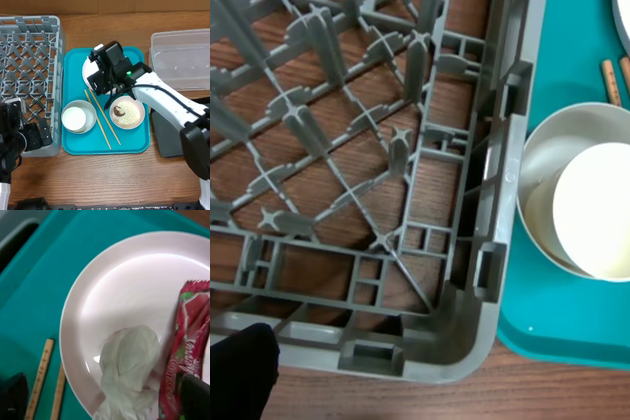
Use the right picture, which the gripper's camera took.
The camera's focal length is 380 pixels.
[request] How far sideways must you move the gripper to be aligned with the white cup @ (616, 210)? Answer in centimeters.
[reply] 8.8 centimeters right
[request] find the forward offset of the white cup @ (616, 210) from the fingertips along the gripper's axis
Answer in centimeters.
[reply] 12.0 centimeters
